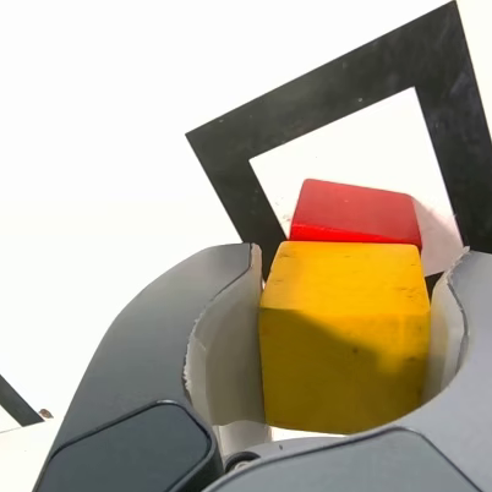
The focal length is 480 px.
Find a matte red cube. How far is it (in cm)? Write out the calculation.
Pixel: (344, 213)
Edges: (296, 209), (416, 218)
Size in pixels = √((416 - 296)² + (218 - 209)²) = 120 px
True size ≈ 3.9 cm
Distance = focal length × true size / size in pixels = 480 × 3.9 / 120 = 15.6 cm
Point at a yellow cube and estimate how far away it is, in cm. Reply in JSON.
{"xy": [344, 312], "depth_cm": 11.0}
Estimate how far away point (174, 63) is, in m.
0.162
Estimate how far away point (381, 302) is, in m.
0.112
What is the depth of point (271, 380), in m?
0.120
